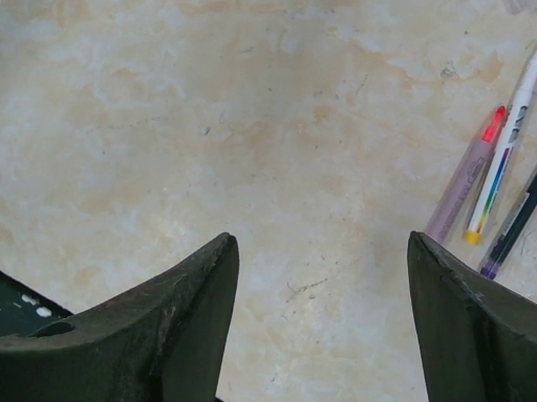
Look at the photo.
1. Sideways direction to move the gripper away from the dark purple pen near 524,207?
left
2. Would the gripper be moving toward the white pen near 524,91 if it traveled left?
no
